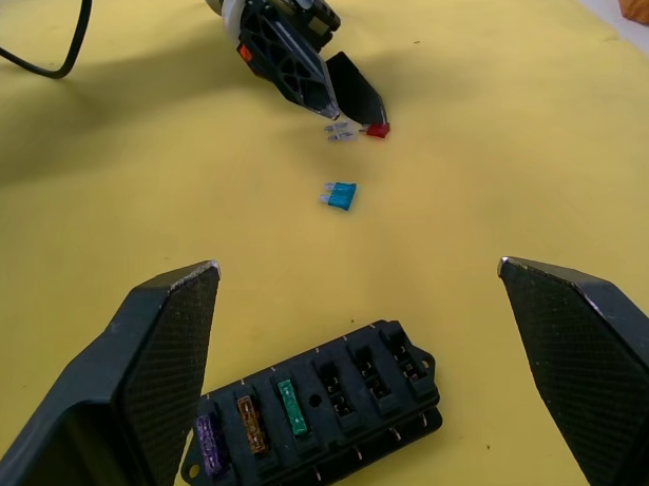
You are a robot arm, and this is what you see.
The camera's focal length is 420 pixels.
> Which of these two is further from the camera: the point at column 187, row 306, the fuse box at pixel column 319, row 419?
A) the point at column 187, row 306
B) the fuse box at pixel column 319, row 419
B
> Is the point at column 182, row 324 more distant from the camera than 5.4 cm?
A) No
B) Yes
B
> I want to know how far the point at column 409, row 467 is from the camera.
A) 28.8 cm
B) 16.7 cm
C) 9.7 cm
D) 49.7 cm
B
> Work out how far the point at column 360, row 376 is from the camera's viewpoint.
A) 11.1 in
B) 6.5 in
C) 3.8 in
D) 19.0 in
B
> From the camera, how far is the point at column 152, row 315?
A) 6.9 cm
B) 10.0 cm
A
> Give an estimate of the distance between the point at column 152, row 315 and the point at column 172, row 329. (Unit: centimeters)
0.6 cm
